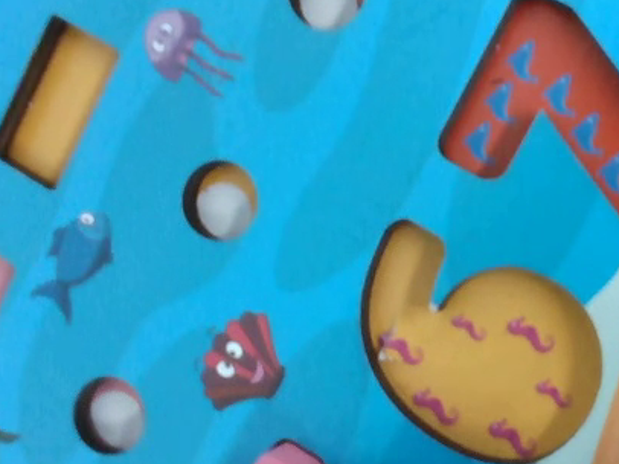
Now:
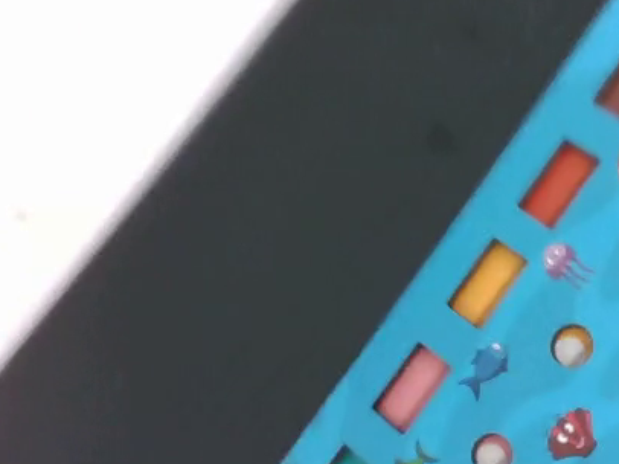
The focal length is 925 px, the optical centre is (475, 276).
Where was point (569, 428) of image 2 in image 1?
[234, 349]
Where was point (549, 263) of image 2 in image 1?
[157, 50]
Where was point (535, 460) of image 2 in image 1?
[184, 413]
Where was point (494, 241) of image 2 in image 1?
[57, 23]
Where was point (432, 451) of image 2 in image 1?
[7, 420]
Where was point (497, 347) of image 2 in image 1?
[90, 219]
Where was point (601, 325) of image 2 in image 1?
[266, 157]
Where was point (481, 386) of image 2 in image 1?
[71, 295]
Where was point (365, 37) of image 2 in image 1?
out of view
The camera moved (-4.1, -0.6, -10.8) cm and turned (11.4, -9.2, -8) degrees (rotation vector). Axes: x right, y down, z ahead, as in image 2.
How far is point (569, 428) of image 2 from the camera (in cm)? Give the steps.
Match in image 1: (234, 349)
Lens distortion: small
Without the rotation = (234, 349) rotated by (-11.4, 9.2, 8) degrees = (362, 510)
Parallax in x = 362 - 569 = -207 px
Pixels from centre = 362 - 475 = -113 px
Depth = (focal length * move right - pixels from centre * move ahead) / parallax = (925 * (-4.1) - (-113) * (-10.8)) / (-207) = (-3792.5 - 1220.4) / (-207) = -5012.9 / (-207) = 24.2 cm
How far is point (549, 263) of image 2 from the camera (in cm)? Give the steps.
Match in image 1: (157, 50)
Lens distortion: small
Without the rotation = (157, 50) rotated by (-11.4, 9.2, 8) degrees = (342, 214)
Parallax in x = 342 - 549 = -207 px
Pixels from centre = 342 - 475 = -133 px
Depth = (focal length * move right - pixels from centre * move ahead) / parallax = (925 * (-4.1) - (-133) * (-10.8)) / (-207) = (-3792.5 - 1436.4) / (-207) = -5228.9 / (-207) = 25.3 cm
